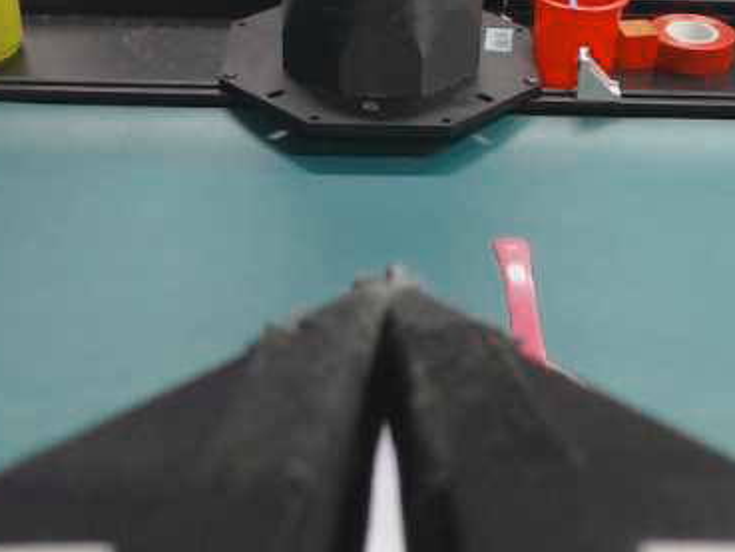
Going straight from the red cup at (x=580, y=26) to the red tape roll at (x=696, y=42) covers 8 centimeters.
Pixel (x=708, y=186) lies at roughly 71 centimeters from the camera.
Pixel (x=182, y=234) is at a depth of 65 centimeters.
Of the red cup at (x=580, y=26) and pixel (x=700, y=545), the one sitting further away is the red cup at (x=580, y=26).
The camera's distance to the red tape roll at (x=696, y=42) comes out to 84 centimeters.
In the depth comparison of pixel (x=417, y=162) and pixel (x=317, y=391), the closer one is pixel (x=317, y=391).
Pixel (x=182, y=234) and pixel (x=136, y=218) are 3 centimeters apart.
